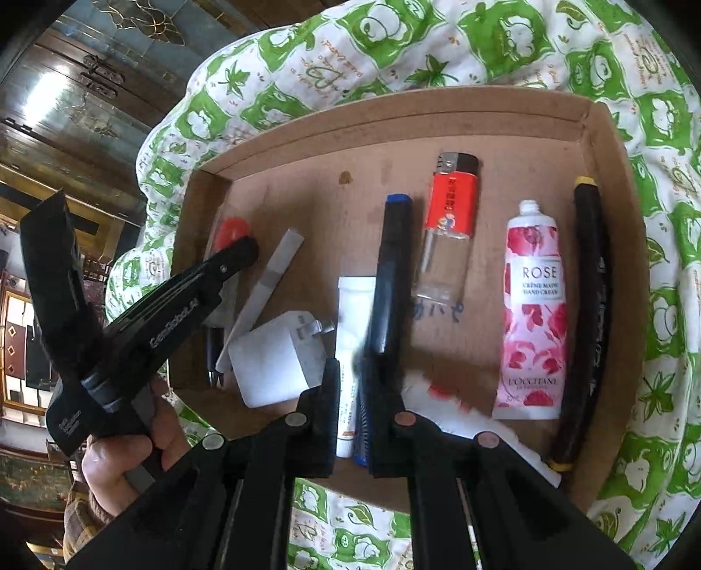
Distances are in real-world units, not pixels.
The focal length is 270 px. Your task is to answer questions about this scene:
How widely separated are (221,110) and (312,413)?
190mm

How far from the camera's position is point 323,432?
7.6cm

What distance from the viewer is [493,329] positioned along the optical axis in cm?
11.6

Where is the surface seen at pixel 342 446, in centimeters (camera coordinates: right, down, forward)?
(-0.4, 8.6, 13.7)

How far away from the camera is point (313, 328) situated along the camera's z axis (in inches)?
5.88

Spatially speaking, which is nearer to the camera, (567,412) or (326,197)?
(567,412)

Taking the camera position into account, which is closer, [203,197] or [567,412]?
[567,412]

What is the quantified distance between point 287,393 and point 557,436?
0.148 meters

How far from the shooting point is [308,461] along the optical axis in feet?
0.217

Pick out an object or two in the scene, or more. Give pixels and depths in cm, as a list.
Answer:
- black marker (390, 281): 13.1 cm
- white charger (276, 360): 14.0 cm
- white ointment tube (353, 316): 14.5 cm
- cardboard tray (394, 119): 13.3 cm
- rose hand cream tube (532, 316): 9.9 cm
- red lighter (451, 219): 12.3 cm

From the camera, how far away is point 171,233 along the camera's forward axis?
235 millimetres

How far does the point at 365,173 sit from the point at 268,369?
132 millimetres

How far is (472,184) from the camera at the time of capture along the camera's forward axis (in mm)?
120

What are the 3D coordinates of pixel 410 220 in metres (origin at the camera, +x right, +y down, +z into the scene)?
(0.031, -0.038, 0.131)

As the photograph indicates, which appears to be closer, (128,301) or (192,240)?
(192,240)

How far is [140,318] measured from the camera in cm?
9.4

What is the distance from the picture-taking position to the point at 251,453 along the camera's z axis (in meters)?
0.063

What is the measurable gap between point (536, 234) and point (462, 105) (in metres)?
0.080
